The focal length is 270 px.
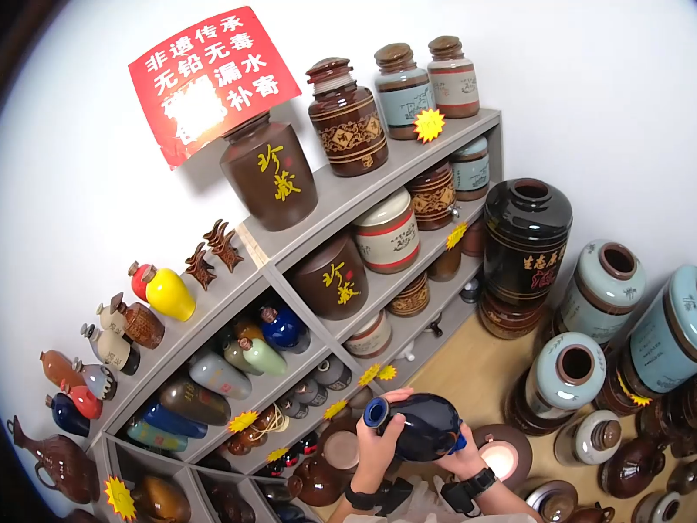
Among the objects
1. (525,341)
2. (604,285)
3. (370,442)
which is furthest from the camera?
(525,341)

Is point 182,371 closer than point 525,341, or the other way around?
point 182,371

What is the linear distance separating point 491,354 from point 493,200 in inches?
38.29

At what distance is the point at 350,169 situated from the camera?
0.756m

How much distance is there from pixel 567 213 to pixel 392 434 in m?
1.022

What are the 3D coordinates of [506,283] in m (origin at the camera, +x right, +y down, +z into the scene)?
(0.738, 0.105, 1.101)

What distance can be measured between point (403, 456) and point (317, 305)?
0.560 meters

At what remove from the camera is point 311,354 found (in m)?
0.880

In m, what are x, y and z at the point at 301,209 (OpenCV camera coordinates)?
(-0.129, -0.139, 0.707)

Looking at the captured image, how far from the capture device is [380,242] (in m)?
0.876

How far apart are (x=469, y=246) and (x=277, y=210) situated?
3.417 ft

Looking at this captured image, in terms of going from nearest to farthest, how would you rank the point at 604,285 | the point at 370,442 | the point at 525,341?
the point at 370,442 → the point at 604,285 → the point at 525,341

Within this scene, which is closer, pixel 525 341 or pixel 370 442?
pixel 370 442

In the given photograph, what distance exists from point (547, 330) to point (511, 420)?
56.2 cm

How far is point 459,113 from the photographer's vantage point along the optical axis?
0.893m

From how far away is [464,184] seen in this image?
1.056 metres

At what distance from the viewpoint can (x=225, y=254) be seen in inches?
24.30

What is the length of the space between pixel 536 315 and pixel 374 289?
0.928 metres

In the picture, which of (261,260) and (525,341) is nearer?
(261,260)

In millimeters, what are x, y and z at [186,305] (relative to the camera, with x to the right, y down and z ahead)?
(-421, 108, 592)

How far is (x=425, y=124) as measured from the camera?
0.749 meters

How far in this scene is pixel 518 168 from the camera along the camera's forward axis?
1.037 meters

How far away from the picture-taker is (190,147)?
0.547 meters
